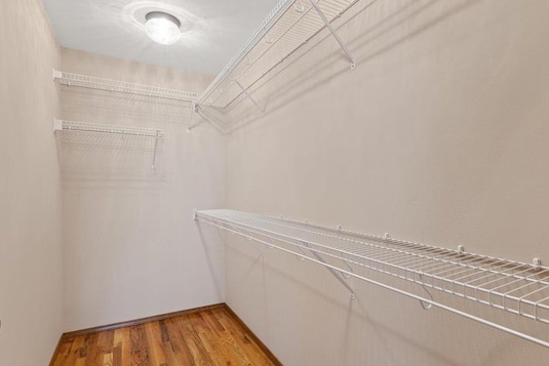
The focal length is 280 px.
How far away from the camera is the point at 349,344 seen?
1.30 metres

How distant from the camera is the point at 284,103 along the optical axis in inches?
73.3

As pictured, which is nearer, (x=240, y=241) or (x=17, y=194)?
(x=17, y=194)

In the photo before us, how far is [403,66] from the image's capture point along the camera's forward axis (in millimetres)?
1038

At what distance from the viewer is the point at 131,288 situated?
2.63m

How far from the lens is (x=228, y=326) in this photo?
2546 mm

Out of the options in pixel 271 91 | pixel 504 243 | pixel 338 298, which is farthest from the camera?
pixel 271 91

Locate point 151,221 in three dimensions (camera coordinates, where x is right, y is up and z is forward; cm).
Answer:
(-114, -37, 271)

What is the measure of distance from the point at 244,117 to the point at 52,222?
1.62m

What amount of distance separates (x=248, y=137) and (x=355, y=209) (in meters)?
1.41

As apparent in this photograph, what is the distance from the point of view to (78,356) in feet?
7.09

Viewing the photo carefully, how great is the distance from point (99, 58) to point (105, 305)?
2.13m

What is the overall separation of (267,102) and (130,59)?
4.75ft

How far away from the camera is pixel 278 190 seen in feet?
6.33

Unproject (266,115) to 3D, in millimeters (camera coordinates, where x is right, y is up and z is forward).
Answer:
(-53, 502, 2117)

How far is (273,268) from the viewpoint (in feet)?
6.60

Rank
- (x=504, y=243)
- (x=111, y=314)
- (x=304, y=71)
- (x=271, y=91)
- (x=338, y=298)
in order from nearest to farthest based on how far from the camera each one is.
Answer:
(x=504, y=243) → (x=338, y=298) → (x=304, y=71) → (x=271, y=91) → (x=111, y=314)

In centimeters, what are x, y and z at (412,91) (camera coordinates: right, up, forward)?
(50, 33, 101)

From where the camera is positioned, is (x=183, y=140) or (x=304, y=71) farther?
(x=183, y=140)

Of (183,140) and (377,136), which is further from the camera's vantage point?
(183,140)

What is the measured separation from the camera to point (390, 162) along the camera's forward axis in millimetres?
1092

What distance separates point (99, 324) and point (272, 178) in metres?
2.01

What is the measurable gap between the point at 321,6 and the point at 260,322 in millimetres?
2159
